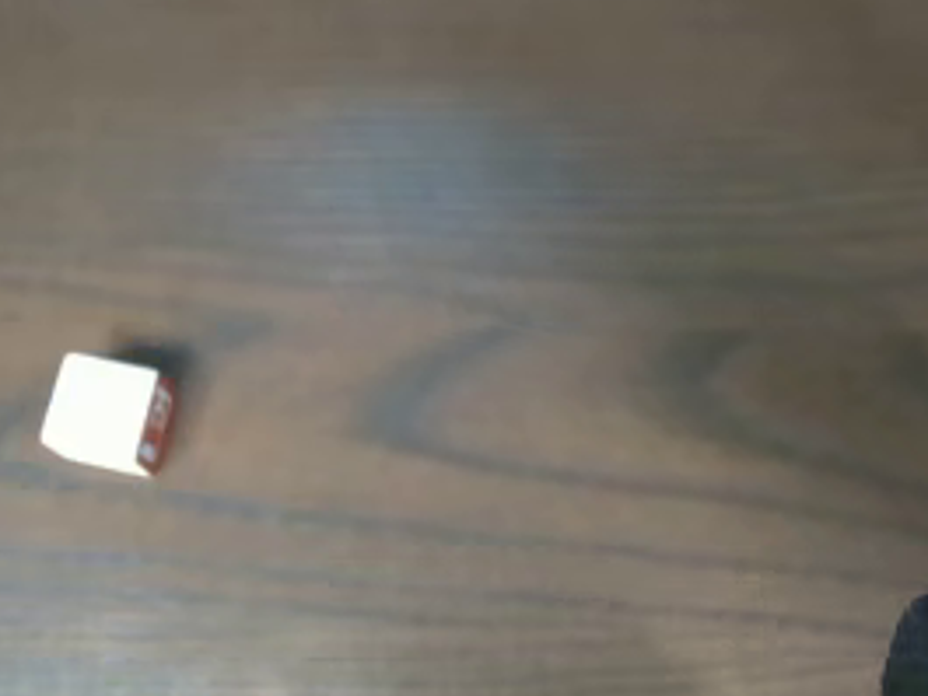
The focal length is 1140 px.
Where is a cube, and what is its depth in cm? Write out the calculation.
Position in the image: (106, 424)
Endpoints: (50, 399), (169, 429)
Size in the image = √((169 − 50)² + (429 − 399)²) = 123 px
Physical size ≈ 3.8 cm
Distance from the camera = focal length × physical size ÷ size in the image = 1140 × 3.8 ÷ 123 = 35.2 cm
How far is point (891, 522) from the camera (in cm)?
35.1
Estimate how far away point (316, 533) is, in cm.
36.4
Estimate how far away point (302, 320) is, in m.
0.388
